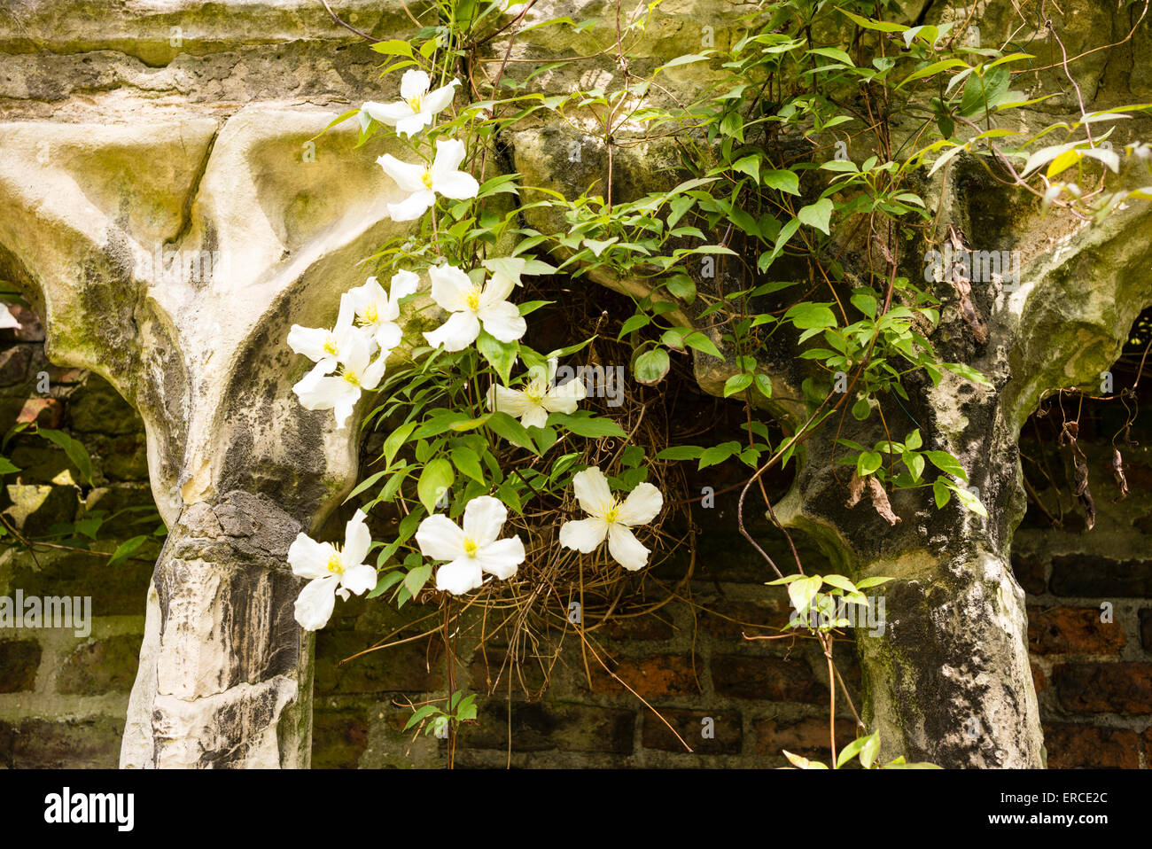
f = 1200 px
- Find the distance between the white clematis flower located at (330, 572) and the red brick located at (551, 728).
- 1.9 ft
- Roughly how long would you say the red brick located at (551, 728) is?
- 0.7 ft
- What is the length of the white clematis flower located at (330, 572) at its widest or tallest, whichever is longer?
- 0.4 ft
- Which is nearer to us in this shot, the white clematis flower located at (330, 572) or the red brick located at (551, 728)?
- the white clematis flower
